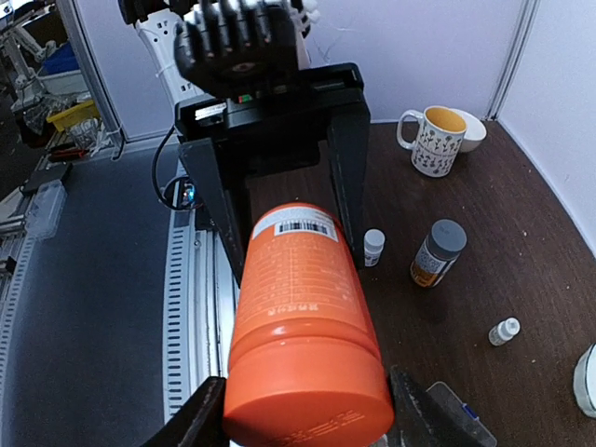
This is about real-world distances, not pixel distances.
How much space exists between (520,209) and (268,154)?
595 mm

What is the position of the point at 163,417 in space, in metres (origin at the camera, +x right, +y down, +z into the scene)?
(-0.183, 0.259, 0.334)

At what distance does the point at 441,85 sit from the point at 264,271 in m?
0.79

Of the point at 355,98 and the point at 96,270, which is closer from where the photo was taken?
the point at 355,98

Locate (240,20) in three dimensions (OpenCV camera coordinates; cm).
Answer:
(-1.6, -5.2, 6.9)

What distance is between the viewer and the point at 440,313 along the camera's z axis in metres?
0.43

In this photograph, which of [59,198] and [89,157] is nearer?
[59,198]

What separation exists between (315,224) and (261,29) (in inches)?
3.37

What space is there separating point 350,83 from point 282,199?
419mm

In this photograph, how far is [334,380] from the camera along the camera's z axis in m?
0.07

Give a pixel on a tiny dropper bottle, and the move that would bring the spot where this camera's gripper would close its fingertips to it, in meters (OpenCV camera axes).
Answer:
(503,331), offset (0.280, 0.101, 0.271)

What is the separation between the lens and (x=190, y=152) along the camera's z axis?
0.14 metres

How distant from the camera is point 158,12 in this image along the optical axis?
1.121 feet

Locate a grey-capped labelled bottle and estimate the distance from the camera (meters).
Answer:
[438, 252], 0.382 meters

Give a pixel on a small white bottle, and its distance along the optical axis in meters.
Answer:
(372,246), 0.435 meters

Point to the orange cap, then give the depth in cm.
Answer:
(307, 405), 6.8 cm

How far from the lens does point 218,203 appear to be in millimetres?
145

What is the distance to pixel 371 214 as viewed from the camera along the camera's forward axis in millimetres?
539

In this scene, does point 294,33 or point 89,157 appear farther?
point 89,157

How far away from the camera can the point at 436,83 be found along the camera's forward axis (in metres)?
0.70

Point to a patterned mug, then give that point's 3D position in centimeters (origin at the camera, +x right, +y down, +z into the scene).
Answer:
[430, 140], at (23.3, -14.8, 53.2)

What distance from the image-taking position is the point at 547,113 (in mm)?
582
